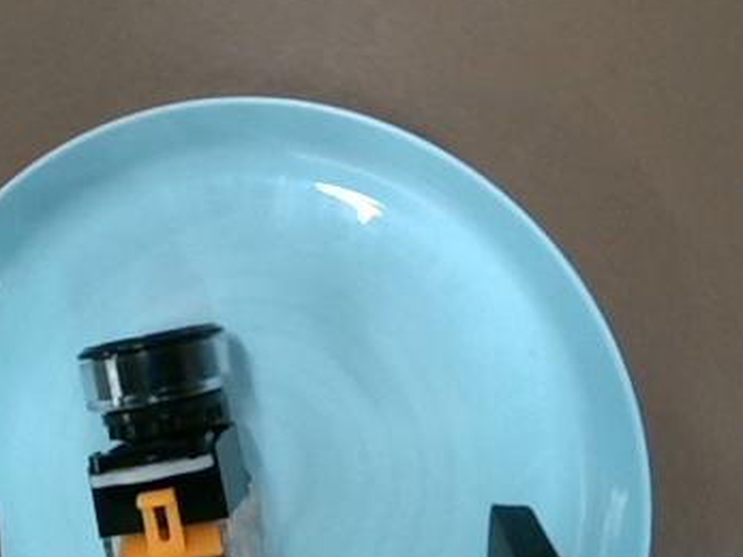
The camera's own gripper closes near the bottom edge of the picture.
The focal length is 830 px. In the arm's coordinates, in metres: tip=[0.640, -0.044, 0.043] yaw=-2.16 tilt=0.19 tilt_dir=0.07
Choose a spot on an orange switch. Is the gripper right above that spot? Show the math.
Orange switch: pixel (163, 493)
Where the gripper would land: (275, 494)
Gap right in the image ≈ -0.019 m
Gap up in the image ≈ 0.007 m
Image right, in the arm's axes = (cos(yaw), sin(yaw)) = (cos(-2.16), sin(-2.16)) = (-0.556, -0.831)
Image up, in the arm's axes = (-sin(yaw), cos(yaw)) = (0.831, -0.556)
Move = gap right × image right + gap up × image up = -0.019 × (-0.556, -0.831) + 0.007 × (0.831, -0.556) = (0.016, 0.012) m
Target = tip + move = (0.640, -0.044) + (0.016, 0.012) = (0.656, -0.032) m
Distance to move = √(0.016² + 0.012²) = 0.02000 m
Lined up (within 0.02 m)? 0.02000 ≥ 0.02, so no
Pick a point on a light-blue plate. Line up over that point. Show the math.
Light-blue plate: pixel (461, 354)
Where the gripper would land: (275, 494)
Gap right in the image ≈ 0.047 m
Gap up in the image ≈ 0.035 m
Image right, in the arm's axes = (cos(yaw), sin(yaw)) = (cos(-2.16), sin(-2.16)) = (-0.556, -0.831)
Image up, in the arm's axes = (-sin(yaw), cos(yaw)) = (0.831, -0.556)
Move = gap right × image right + gap up × image up = 0.047 × (-0.556, -0.831) + 0.035 × (0.831, -0.556) = (0.003, -0.059) m
Target = tip + move = (0.640, -0.044) + (0.003, -0.059) = (0.643, -0.103) m
Distance to move = √(0.003² + (-0.059)²) = 0.059 m
Lined up to begin with (within 0.02 m)? 0.059 ≥ 0.02, so no
